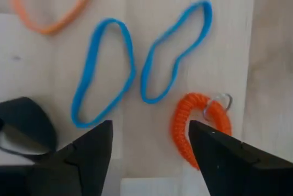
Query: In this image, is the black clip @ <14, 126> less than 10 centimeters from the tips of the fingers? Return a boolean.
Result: true
